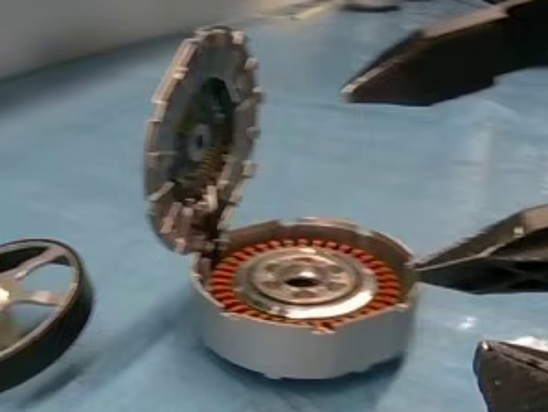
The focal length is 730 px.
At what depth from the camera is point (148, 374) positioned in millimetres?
285

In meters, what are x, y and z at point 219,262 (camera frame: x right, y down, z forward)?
(-0.024, 0.025, 0.323)

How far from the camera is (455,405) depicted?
0.907 ft

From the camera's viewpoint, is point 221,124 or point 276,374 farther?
point 221,124

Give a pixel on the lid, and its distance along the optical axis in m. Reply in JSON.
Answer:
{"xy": [199, 137], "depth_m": 0.303}

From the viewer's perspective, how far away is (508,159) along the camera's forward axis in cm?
51.2

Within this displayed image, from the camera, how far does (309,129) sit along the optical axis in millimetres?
559

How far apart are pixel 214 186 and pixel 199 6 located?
0.612 m

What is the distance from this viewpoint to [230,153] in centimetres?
32.9

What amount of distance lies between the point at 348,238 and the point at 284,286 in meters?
0.049

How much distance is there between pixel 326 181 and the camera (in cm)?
47.2

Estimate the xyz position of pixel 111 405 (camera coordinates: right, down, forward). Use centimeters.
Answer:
(-6.2, 7.6, 26.5)

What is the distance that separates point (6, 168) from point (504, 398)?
44.1 centimetres

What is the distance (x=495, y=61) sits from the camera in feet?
0.803

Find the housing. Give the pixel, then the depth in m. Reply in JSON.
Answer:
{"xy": [298, 304], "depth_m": 0.293}

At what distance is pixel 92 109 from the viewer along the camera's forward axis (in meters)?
0.604

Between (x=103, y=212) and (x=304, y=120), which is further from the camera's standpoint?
(x=304, y=120)

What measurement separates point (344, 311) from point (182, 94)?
0.104 m

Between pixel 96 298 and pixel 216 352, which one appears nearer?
pixel 216 352
